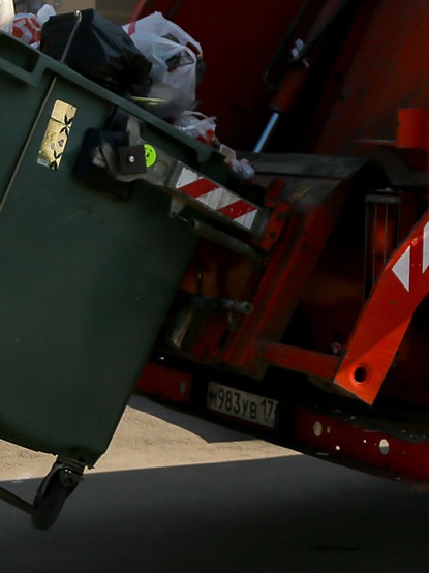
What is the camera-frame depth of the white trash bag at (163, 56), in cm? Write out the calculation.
Edges: (153, 12), (185, 111)
Actual size across the line of sight ≈ 34.0 cm
Size in the image = √((185 - 153)² + (111 - 12)²) = 104 px
Focal length ≈ 1360 px
Distance from the camera = focal length · actual size / size in the image = 1360 · 34.0 / 104 = 444.6 cm
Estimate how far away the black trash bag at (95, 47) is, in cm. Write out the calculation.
Edges: (43, 25), (149, 86)
Actual size across the line of sight ≈ 36.1 cm
Size in the image = √((149 - 43)² + (86 - 25)²) = 122 px
Distance from the camera = focal length · actual size / size in the image = 1360 · 36.1 / 122 = 402.4 cm
